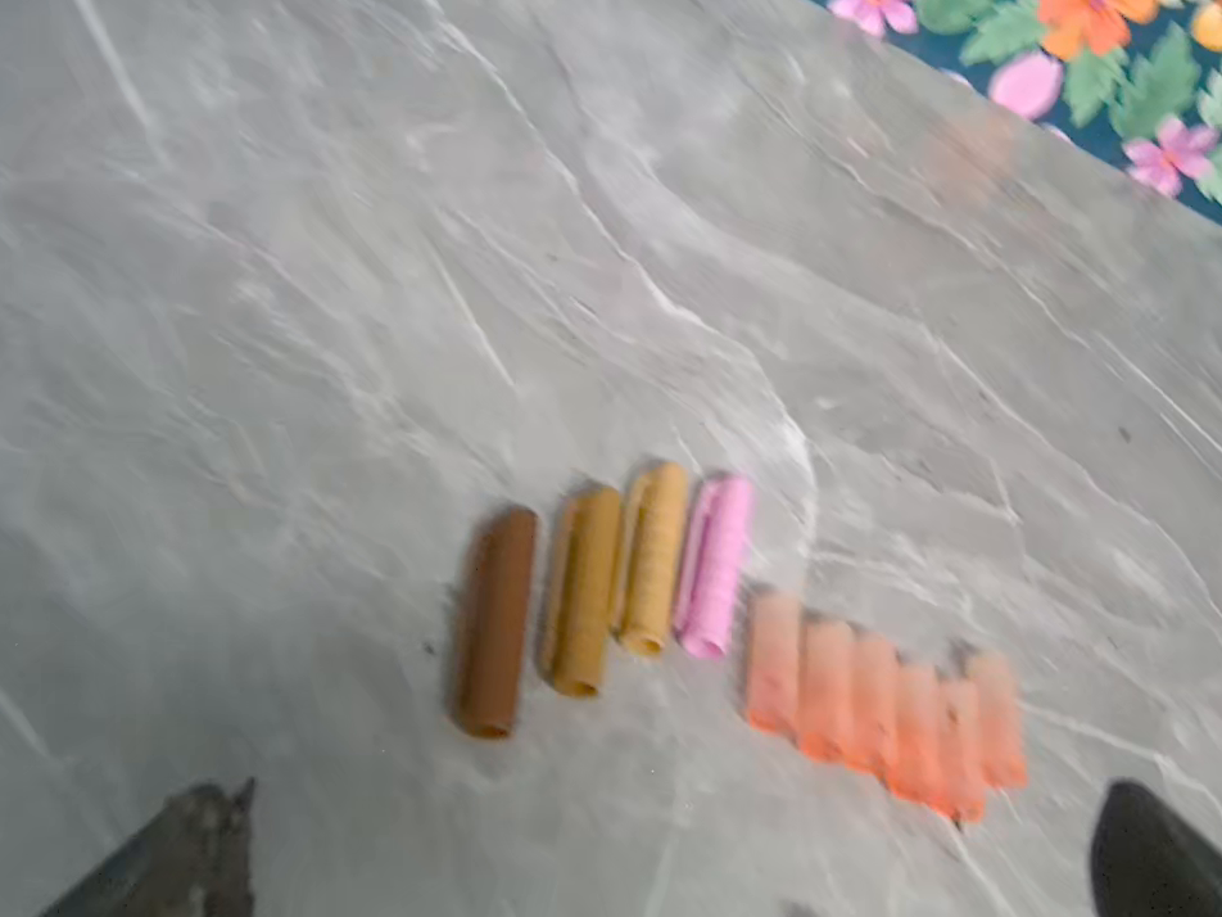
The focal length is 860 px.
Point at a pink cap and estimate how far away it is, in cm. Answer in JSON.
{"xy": [716, 523], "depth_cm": 27.3}
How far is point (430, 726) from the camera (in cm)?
21.5
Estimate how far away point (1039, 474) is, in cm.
36.6
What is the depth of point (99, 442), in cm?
21.8
